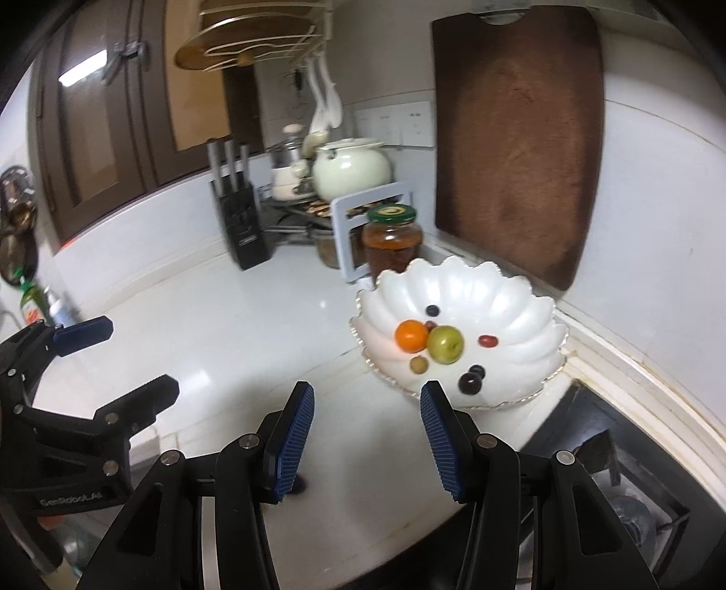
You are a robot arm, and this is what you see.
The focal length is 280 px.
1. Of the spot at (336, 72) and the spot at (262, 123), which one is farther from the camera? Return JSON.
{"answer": "spot at (262, 123)"}
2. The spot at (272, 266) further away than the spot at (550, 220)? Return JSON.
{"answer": true}
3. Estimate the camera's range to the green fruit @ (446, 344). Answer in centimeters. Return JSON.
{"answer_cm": 32.6}
